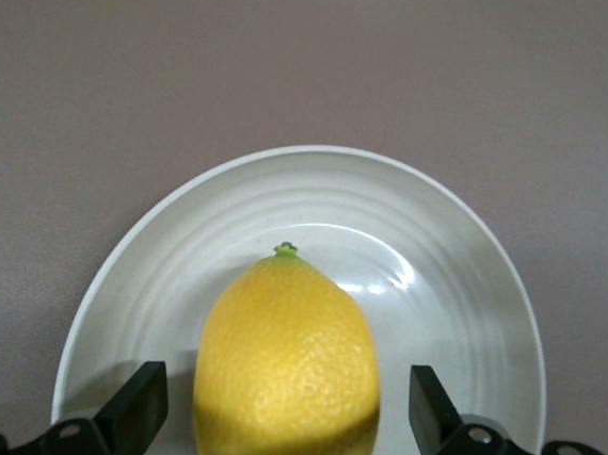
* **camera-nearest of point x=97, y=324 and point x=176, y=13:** Point x=97, y=324.
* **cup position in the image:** No cup visible.
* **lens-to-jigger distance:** Not in view.
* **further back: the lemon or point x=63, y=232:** Point x=63, y=232.
